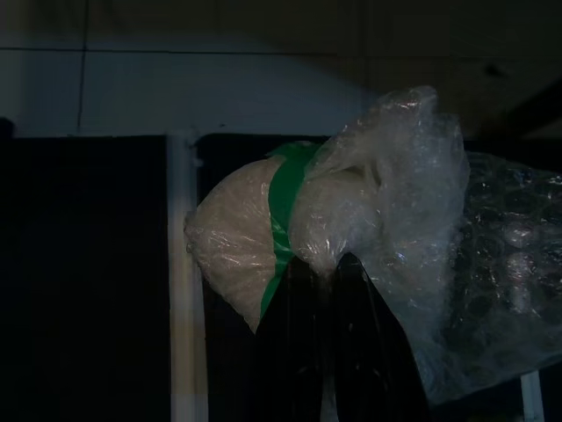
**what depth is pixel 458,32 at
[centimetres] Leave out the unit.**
85.3

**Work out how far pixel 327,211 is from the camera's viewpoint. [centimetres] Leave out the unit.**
10.0

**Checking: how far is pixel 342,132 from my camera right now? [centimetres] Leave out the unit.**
11.8

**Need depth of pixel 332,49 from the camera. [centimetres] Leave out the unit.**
83.9

